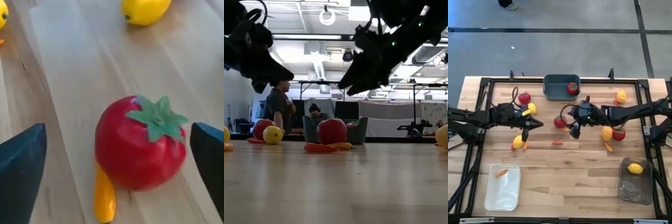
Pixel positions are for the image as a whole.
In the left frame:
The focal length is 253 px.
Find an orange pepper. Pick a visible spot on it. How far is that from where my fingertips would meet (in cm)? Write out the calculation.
Where the fingertips would meet: at (123, 133), depth: about 10.9 cm
Orange pepper: at (103, 195), depth: about 19.6 cm
Forward = object depth - fingertip depth = 19.6 - 10.9 = 8.7 cm
Right of the fingertips: about -0.7 cm
Down from the fingertips: about 6.4 cm
Total distance = sqrt(forward^2 + right^2 + down^2) = sqrt(8.7^2 + (-0.7)^2 + 6.4^2) = 10.8 cm
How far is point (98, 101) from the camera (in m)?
0.252
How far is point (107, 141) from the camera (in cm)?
17.3
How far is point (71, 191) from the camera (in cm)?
20.7
